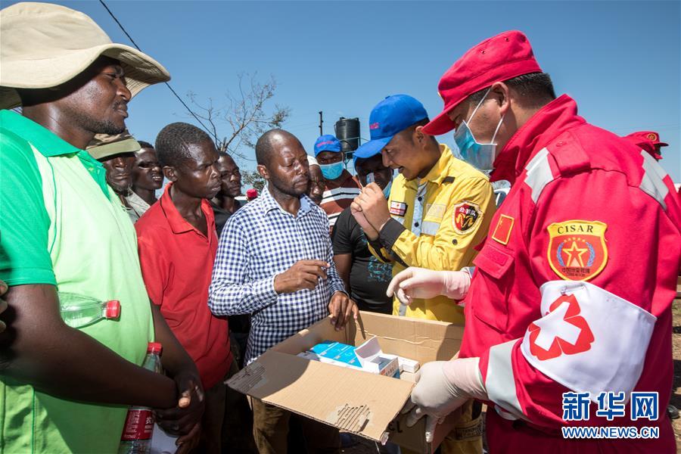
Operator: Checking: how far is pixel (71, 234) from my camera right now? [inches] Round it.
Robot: Looks like 25 in.
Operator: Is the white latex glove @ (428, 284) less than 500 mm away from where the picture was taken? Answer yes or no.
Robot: No.
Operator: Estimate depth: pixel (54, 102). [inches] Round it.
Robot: Looks like 28 in.
